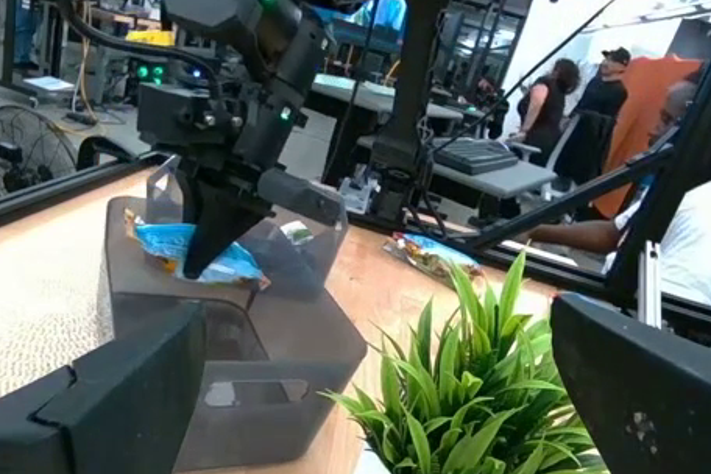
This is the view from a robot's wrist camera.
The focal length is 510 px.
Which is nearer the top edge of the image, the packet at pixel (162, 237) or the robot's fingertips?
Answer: The packet at pixel (162, 237) is closer to the top edge than the robot's fingertips.
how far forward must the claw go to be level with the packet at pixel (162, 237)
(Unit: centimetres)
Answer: Projected onto the approach axis, the distance from the fingertips to the packet at pixel (162, 237) comes to 23.7 centimetres.
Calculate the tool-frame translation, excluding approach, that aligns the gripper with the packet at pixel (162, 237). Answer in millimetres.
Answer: The alignment correction needed for the packet at pixel (162, 237) in gripper coordinates is 128 millimetres left and 75 millimetres down.
